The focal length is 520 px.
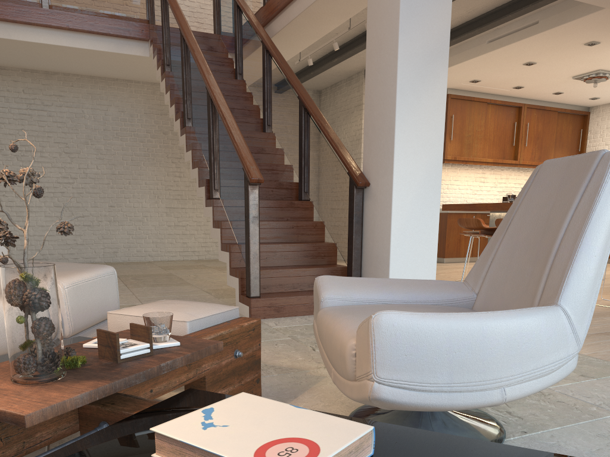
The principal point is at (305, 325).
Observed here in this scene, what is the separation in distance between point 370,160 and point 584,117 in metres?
7.87

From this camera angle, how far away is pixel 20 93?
25.1 feet

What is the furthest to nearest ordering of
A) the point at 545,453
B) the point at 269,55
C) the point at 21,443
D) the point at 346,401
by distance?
the point at 269,55
the point at 346,401
the point at 21,443
the point at 545,453

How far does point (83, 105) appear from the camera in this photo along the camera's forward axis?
8007mm

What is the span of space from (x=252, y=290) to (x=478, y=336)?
8.93 ft

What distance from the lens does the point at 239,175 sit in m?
4.07

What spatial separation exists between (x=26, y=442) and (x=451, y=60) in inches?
300

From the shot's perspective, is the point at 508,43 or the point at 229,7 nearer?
the point at 508,43

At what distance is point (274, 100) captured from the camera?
5.61 m

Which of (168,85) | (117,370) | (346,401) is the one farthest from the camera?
(168,85)

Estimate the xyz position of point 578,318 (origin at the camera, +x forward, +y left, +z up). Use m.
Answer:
(1.61, -0.85, 0.02)

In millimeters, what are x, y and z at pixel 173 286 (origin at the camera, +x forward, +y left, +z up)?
(5770, 1466, 430)

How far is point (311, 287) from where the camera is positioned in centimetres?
439

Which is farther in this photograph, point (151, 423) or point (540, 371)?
point (540, 371)

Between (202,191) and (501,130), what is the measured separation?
6.35m

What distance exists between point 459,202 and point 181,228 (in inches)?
196

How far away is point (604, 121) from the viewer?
31.2ft

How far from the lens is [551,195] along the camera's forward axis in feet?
6.11

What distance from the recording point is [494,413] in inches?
83.0

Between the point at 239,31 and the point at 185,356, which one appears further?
the point at 239,31

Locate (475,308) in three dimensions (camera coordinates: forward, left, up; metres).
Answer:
(2.11, -0.69, 0.07)

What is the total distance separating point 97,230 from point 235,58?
3616mm

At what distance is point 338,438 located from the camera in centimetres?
90
